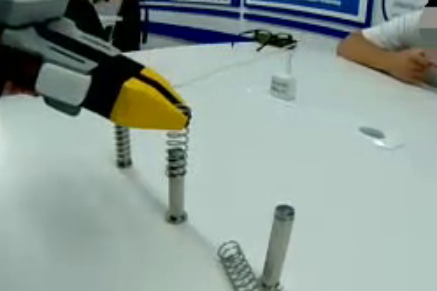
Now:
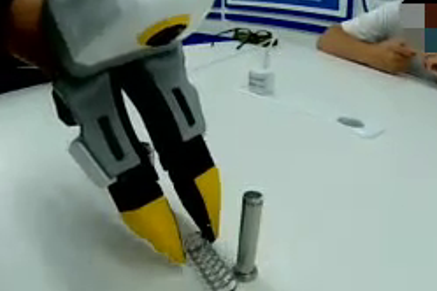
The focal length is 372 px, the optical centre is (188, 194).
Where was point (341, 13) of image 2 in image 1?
[360, 18]
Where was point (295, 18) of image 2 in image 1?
[315, 21]
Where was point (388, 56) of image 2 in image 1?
[407, 66]
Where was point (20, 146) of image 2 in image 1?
[39, 141]
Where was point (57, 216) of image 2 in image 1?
[78, 218]
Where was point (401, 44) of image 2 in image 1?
[420, 54]
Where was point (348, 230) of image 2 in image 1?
[370, 245]
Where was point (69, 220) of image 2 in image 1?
[90, 222]
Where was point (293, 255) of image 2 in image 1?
[317, 269]
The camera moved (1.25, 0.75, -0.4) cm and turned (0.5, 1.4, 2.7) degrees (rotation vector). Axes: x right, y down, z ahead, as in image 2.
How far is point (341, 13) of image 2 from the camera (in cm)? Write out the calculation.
Match in image 1: (360, 18)
Lens distortion: too large to triangulate
Depth ~ 200.9 cm
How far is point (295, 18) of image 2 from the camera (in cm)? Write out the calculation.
Match in image 1: (315, 21)
Lens distortion: too large to triangulate
Depth ~ 230.4 cm
